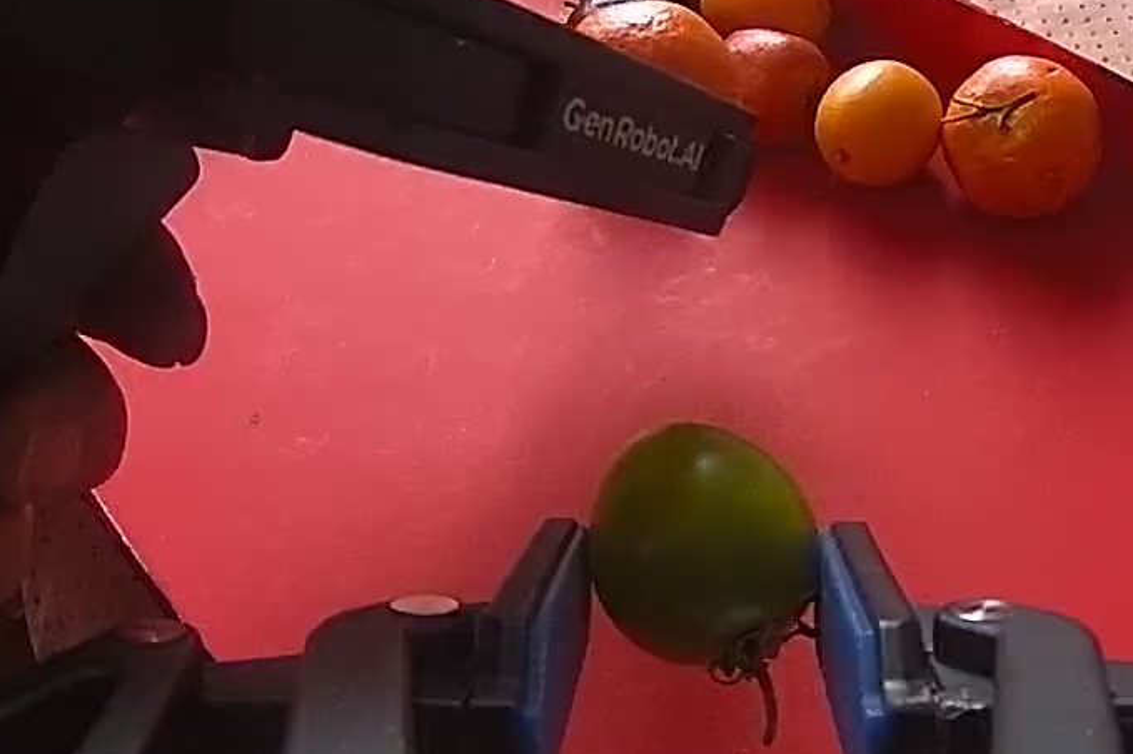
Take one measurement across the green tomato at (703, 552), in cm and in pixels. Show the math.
Real span ~ 2.7 cm
Endpoints: (672, 663), (738, 434)
Span in pixels = sqrt((738 - 672)**2 + (663 - 434)**2) = 238 px
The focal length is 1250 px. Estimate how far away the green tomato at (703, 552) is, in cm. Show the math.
Depth = focal length * real span / span in pixels = 1250 * 2.7 / 238 = 14.2 cm
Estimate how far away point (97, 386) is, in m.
0.153
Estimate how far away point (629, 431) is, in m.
0.264
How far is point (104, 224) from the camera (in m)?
0.150
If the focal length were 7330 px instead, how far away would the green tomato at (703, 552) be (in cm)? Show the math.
Depth = focal length * real span / span in pixels = 7330 * 2.7 / 238 = 83.2 cm
